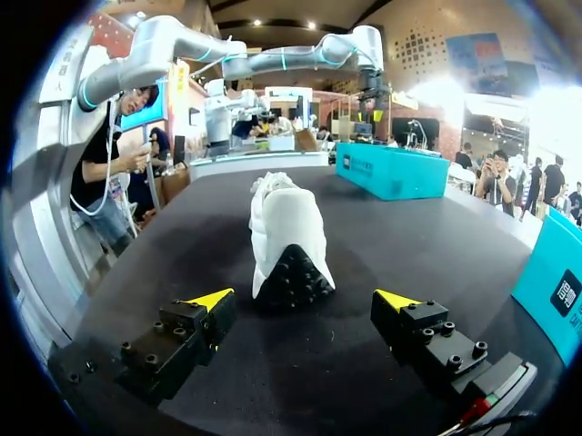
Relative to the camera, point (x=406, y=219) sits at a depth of 15.7 inches.
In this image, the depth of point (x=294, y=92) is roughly 226.1 inches.
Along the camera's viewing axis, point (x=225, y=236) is 13.0 inches out.
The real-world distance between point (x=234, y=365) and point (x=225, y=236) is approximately 9.5 inches.
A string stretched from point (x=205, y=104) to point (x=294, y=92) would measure 226.2 inches.
